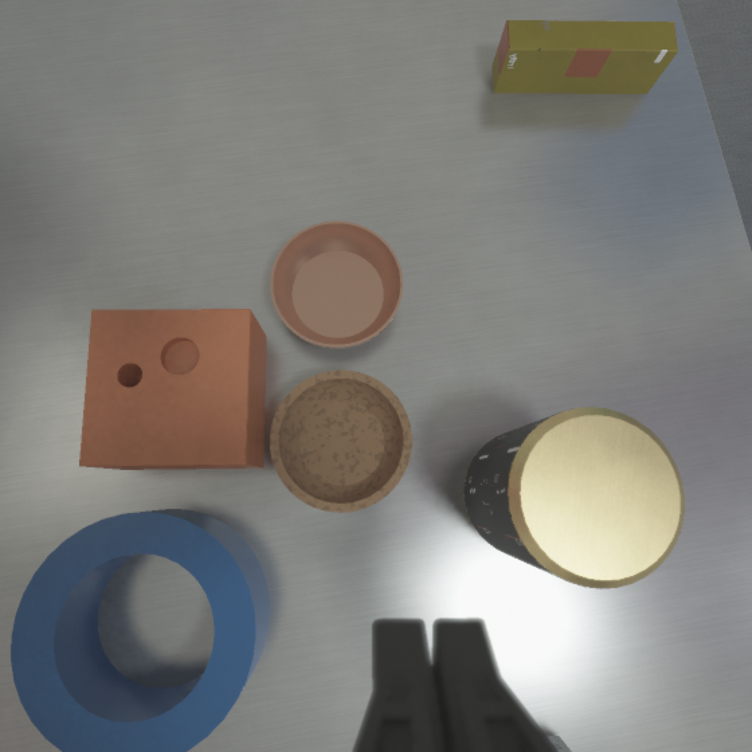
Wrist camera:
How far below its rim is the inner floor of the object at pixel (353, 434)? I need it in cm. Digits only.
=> 2
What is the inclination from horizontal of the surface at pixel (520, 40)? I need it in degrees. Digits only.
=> 1
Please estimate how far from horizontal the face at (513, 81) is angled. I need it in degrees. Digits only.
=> 90
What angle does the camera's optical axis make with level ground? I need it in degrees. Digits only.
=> 79
